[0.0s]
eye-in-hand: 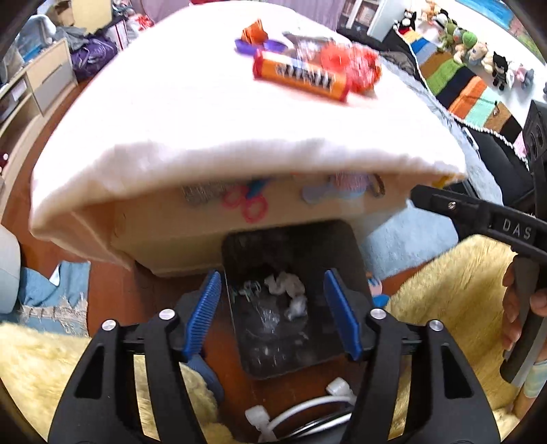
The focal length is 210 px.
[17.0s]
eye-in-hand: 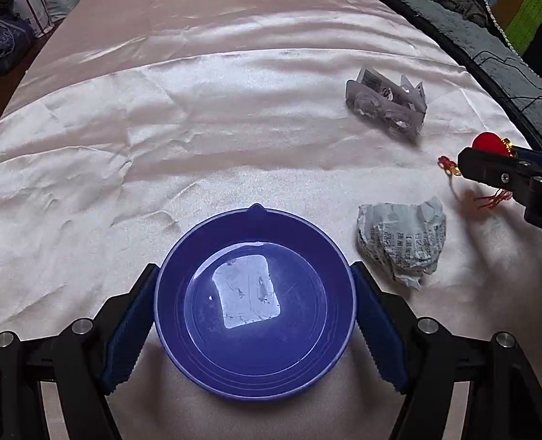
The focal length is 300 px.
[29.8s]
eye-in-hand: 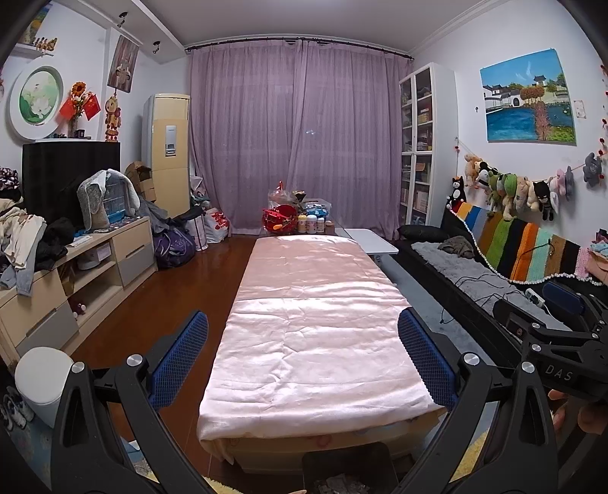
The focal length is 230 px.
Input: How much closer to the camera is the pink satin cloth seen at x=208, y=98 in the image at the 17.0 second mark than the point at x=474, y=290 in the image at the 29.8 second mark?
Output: 0.843 meters
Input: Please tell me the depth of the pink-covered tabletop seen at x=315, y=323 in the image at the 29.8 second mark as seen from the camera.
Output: 0.582 meters
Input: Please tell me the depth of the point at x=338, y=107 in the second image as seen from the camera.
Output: 0.206 meters
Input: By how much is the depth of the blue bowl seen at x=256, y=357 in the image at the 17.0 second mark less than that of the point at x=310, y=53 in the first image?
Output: 0.105 meters
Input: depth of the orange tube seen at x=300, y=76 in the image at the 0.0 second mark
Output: 0.166 meters
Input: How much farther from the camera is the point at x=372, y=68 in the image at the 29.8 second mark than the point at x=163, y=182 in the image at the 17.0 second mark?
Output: 2.004 meters
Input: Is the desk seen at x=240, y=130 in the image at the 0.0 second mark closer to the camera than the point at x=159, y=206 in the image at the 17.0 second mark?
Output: yep
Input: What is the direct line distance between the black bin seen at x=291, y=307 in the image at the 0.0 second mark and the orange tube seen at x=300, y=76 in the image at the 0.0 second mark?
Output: 0.423 meters
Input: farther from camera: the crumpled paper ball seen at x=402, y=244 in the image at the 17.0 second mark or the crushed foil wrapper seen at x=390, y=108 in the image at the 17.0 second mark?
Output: the crushed foil wrapper
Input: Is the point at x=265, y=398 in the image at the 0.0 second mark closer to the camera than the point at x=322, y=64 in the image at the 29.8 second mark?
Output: yep
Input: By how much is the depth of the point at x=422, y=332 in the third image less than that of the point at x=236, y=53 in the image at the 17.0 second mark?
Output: 0.144 meters
